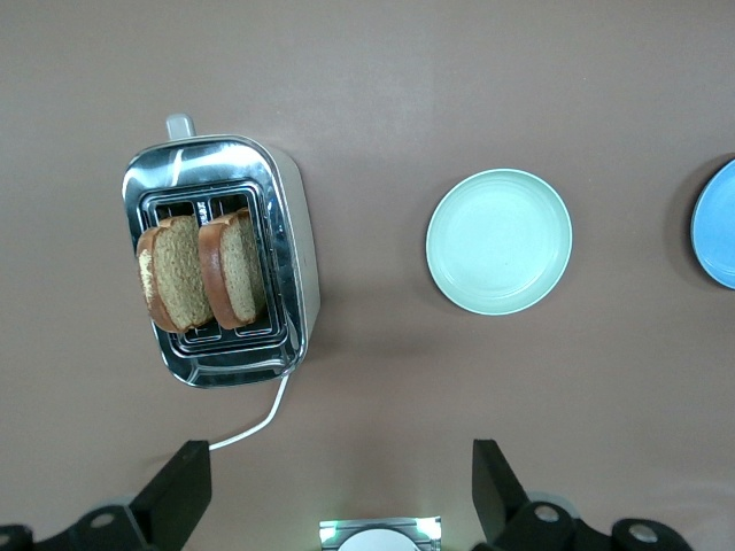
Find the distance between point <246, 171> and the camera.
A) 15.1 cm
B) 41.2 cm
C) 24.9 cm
B)

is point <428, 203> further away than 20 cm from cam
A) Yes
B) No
A)

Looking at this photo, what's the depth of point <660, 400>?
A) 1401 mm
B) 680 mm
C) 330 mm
B)

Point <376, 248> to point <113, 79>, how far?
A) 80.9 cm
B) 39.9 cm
B)

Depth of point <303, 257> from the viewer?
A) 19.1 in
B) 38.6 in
A)

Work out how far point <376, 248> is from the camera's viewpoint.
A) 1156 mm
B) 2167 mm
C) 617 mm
C)

